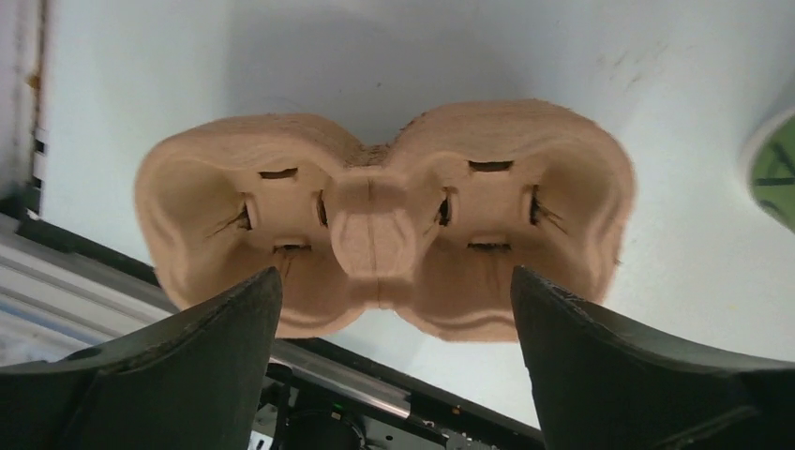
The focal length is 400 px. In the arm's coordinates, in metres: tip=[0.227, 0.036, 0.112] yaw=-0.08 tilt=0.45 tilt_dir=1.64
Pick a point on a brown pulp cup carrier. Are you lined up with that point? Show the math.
Brown pulp cup carrier: at (396, 225)
Where the gripper would land: (400, 241)
Offset right in the picture ≈ -0.002 m
Offset up in the picture ≈ 0.008 m
Picture right, in the arm's axes = (cos(yaw), sin(yaw)) = (cos(-0.08), sin(-0.08)) = (0.997, -0.080)
Picture up, in the arm's axes = (-sin(yaw), cos(yaw)) = (0.080, 0.997)
Move = offset right * picture right + offset up * picture up = -0.002 * (0.997, -0.080) + 0.008 * (0.080, 0.997) = (-0.001, 0.008) m
Target = tip + move = (0.227, 0.036) + (-0.001, 0.008) = (0.226, 0.044) m
Length of the move = sqrt((-0.001)^2 + 0.008^2) = 0.008 m
Lined up (within 0.02 m)? 0.008 < 0.02, so yes
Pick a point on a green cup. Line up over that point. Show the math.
Green cup: at (769, 154)
Where the gripper would land: (400, 241)
Offset right in the picture ≈ 0.186 m
Offset up in the picture ≈ 0.025 m
Picture right, in the arm's axes = (cos(yaw), sin(yaw)) = (cos(-0.08), sin(-0.08)) = (0.997, -0.080)
Picture up, in the arm's axes = (-sin(yaw), cos(yaw)) = (0.080, 0.997)
Move = offset right * picture right + offset up * picture up = 0.186 * (0.997, -0.080) + 0.025 * (0.080, 0.997) = (0.187, 0.010) m
Target = tip + move = (0.227, 0.036) + (0.187, 0.010) = (0.414, 0.046) m
Length of the move = sqrt(0.187^2 + 0.010^2) = 0.187 m
Lined up already (within 0.02 m)? 0.187 >= 0.02, so no
